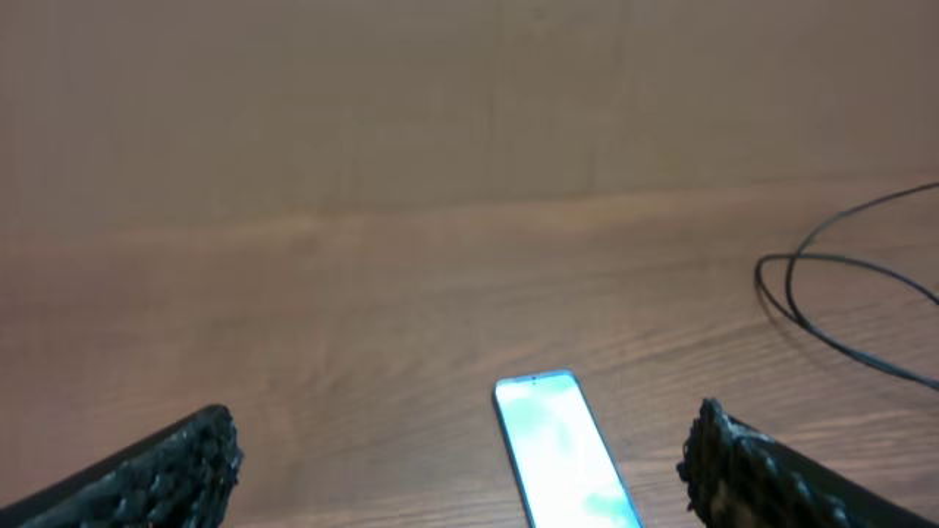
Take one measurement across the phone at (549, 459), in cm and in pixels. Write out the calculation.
True size ~ 7.4 cm
Edge pixels: (515, 470), (604, 443)
Apparent size = sqrt((604 - 515)**2 + (470 - 443)**2) = 93 px
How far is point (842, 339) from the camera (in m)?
0.480
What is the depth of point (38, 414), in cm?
38.9
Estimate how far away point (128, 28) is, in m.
0.454
